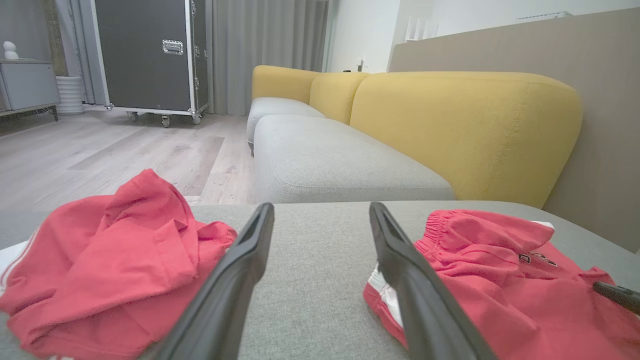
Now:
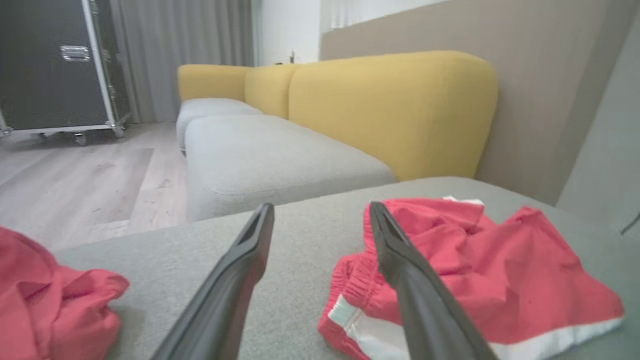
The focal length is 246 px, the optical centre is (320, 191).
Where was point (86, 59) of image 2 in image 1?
[180, 52]
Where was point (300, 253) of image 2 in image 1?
[367, 245]
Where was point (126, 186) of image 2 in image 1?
[199, 167]
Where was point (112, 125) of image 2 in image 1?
[192, 112]
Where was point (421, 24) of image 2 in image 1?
[503, 44]
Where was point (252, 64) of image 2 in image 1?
[319, 69]
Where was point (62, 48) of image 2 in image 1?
[163, 41]
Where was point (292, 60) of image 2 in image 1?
[359, 68]
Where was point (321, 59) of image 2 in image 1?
[390, 70]
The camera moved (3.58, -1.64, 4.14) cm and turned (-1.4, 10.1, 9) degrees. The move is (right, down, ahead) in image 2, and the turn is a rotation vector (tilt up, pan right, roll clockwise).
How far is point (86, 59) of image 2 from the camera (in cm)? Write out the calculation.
In image 1: (180, 52)
Lens distortion: too large to triangulate
Estimated depth ≈ 167.8 cm
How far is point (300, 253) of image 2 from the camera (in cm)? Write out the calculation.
In image 1: (367, 245)
Lens distortion: small
Without the rotation = (367, 245) rotated by (1.4, -10.1, -9) degrees = (330, 233)
Shift in x = 330 - 300 = 30 px
Pixels from centre = 330 - 320 = 10 px
Depth = (focal length · move right - pixels from centre · move ahead) / shift = (246 · 3.58 - 10 · 4.14) / 30 = (880.68 - 41.4) / 30 = 839.28 / 30 = 28.0 cm
